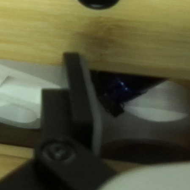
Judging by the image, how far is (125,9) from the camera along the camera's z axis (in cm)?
16.9

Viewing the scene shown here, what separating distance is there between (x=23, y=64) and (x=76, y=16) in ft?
0.203

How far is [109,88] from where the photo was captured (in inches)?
10.10

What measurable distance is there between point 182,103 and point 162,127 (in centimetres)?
2.1

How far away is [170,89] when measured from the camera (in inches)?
10.95

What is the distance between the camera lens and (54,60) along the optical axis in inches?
6.22

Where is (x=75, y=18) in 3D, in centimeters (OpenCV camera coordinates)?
(-0.7, -2.8, 16.5)

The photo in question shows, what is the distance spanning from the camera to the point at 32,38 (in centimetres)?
16.0

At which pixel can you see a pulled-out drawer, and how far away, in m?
[3, 15], 0.164 m

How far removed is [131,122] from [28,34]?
12.3cm

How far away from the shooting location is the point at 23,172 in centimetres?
10.9

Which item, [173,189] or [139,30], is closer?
[173,189]

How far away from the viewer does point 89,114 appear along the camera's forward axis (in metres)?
0.117

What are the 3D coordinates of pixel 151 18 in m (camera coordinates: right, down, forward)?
(0.020, -0.028, 0.167)

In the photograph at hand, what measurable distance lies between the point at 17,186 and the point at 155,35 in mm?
83

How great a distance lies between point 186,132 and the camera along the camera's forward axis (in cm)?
27.8

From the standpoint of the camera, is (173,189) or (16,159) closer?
(173,189)
